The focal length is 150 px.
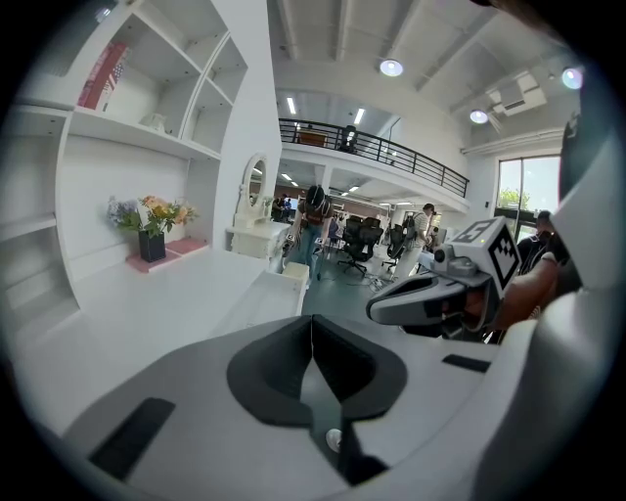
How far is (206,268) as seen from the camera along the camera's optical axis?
0.57m

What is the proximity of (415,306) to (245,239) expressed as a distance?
1.42 m

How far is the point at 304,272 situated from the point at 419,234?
86.50 inches

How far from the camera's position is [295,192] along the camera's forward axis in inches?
216.95

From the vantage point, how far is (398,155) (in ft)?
12.60

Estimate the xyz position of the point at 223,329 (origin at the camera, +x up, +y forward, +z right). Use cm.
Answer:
(-29.6, 44.4, -31.7)

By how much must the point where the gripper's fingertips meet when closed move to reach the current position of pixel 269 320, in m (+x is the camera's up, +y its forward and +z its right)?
(-0.244, 0.440, -0.179)

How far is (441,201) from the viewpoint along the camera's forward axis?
389.5 cm

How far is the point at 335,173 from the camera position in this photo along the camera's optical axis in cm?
449.3

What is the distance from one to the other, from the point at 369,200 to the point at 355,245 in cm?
366.7

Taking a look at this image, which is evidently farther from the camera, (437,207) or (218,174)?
(437,207)

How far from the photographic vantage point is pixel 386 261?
12.319 feet

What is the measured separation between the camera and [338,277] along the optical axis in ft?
8.50

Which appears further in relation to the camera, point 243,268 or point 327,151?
point 327,151

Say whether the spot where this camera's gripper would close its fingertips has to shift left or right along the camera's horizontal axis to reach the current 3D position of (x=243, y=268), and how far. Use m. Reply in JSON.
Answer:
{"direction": "left", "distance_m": 0.336}

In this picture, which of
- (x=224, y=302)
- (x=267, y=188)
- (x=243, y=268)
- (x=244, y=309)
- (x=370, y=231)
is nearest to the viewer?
(x=224, y=302)

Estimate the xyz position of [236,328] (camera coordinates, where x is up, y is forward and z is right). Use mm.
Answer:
(-299, 468, -278)

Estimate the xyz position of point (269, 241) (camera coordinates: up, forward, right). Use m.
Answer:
(0.057, 1.324, -0.388)

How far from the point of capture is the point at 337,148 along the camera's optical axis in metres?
3.92

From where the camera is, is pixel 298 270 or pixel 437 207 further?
pixel 437 207

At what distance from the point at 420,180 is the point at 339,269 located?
3.94 m

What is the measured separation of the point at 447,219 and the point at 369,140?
153.28 inches

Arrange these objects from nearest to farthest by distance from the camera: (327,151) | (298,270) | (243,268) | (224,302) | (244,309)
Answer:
1. (224,302)
2. (244,309)
3. (243,268)
4. (298,270)
5. (327,151)

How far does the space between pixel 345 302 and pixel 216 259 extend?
5.495 ft

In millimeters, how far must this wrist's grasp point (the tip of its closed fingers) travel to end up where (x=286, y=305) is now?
609

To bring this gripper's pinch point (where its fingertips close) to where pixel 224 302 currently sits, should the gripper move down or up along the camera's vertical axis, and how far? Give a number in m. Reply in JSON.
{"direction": "down", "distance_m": 0.128}

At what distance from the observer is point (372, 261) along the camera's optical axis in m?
3.94
